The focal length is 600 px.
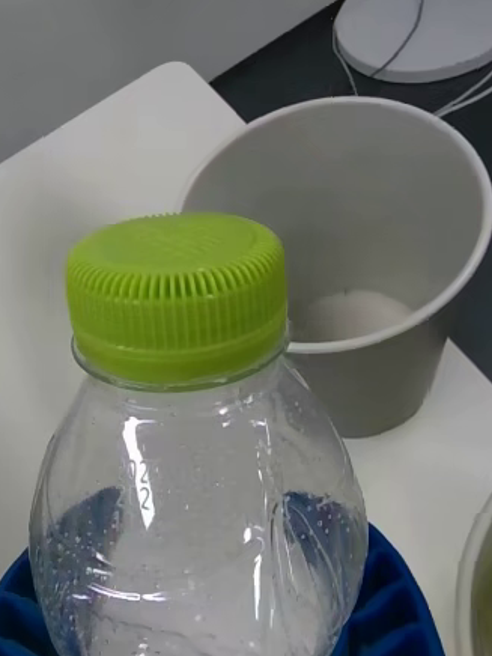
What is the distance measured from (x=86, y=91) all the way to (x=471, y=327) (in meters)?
1.276

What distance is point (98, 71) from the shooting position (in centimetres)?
171.9

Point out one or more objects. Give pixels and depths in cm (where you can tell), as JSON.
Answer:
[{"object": "gray bin", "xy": [423, 366], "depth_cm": 41.9}, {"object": "plastic bottle", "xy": [197, 546]}]

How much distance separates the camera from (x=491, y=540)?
28.4 centimetres

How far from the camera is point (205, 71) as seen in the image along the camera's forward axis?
1949 millimetres

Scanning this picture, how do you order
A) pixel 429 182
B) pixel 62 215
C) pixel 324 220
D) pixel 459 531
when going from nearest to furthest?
pixel 429 182 < pixel 459 531 < pixel 324 220 < pixel 62 215

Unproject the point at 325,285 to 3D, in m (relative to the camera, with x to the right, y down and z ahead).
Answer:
(0.079, -0.043, 0.601)

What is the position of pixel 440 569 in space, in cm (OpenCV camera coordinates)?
(15.2, 19.0, 47.4)

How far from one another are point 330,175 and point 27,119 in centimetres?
148.8

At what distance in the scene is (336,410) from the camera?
45.5 centimetres

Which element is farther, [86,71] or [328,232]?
[86,71]

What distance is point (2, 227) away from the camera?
2.612 feet

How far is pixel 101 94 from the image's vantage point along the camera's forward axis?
1780mm

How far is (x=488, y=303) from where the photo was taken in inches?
54.09

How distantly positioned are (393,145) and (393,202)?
0.189ft

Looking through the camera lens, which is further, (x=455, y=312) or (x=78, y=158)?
(x=78, y=158)

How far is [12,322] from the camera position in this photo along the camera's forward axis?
707 millimetres

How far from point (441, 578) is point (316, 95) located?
167.2 centimetres
